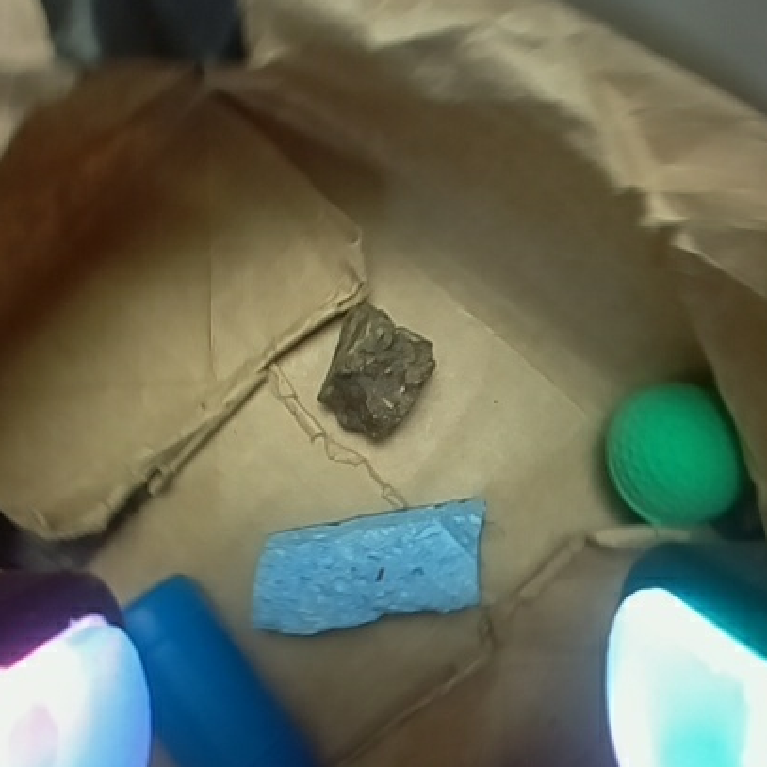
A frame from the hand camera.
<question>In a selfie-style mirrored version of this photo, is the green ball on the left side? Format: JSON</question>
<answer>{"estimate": "yes"}</answer>
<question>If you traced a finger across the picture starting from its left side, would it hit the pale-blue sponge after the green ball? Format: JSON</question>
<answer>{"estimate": "no"}</answer>
